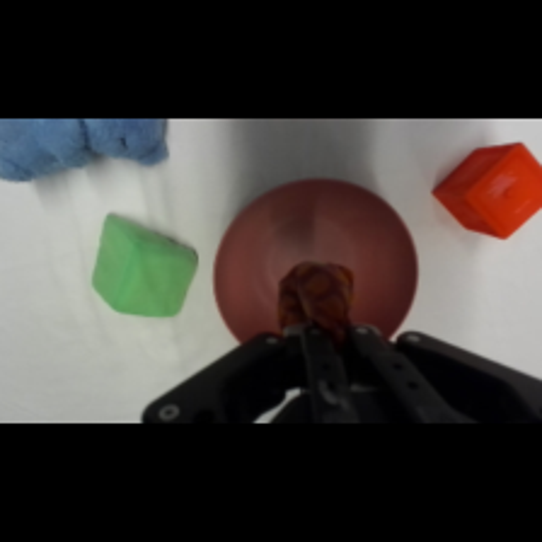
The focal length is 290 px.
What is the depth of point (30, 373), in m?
0.356
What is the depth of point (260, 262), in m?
0.299
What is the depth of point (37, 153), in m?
0.240
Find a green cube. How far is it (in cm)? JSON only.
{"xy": [143, 264], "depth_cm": 27.0}
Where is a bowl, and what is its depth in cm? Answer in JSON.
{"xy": [272, 243], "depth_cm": 29.6}
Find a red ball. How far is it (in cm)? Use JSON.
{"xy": [318, 291], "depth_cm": 13.1}
